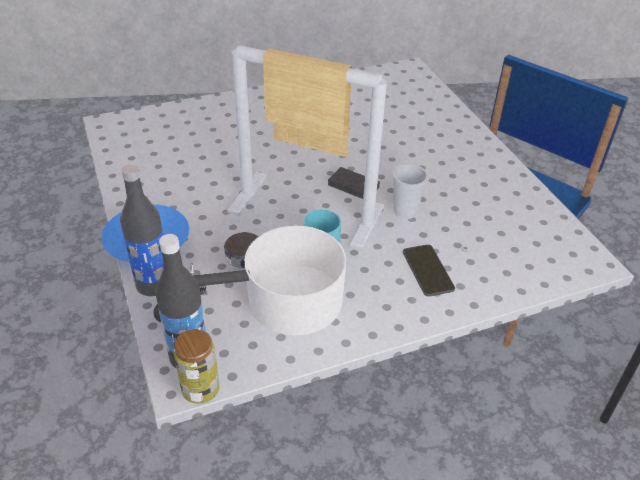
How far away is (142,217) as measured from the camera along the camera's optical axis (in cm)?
131.2

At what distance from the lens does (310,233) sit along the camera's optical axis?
4.742 feet

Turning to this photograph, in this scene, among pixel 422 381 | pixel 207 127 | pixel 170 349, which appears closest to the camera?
pixel 170 349

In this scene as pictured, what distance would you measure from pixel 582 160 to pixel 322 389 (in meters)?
1.174

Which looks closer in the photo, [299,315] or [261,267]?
[299,315]

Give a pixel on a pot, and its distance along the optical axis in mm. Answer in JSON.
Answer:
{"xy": [291, 274], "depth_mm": 1492}

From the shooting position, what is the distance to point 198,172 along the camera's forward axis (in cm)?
175.5

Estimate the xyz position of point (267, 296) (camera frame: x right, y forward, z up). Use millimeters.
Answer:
(-99, 1315, -107)

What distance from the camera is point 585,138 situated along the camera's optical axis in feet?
7.559

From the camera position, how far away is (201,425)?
224.5cm

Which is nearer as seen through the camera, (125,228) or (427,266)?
(125,228)

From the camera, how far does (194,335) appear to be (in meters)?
1.198

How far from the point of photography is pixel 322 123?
4.747 feet

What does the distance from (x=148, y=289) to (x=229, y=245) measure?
19.7cm

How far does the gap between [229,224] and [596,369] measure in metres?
1.522

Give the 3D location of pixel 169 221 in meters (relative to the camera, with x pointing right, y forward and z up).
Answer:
(-0.347, 1.602, 0.043)

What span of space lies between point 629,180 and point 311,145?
223.5 cm

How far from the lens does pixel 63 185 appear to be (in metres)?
3.134
